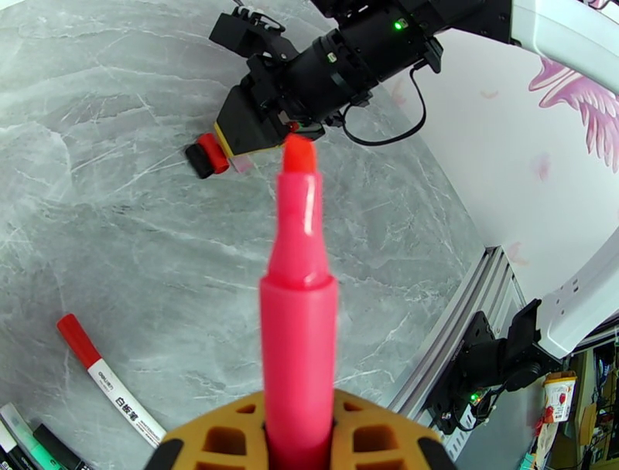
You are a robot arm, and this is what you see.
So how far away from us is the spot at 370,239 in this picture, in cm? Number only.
36.7

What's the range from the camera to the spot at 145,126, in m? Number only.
0.265

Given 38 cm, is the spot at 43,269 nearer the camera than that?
Yes.

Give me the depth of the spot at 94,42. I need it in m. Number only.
0.257

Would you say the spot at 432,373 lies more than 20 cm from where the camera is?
Yes.

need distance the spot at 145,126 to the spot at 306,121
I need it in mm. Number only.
155

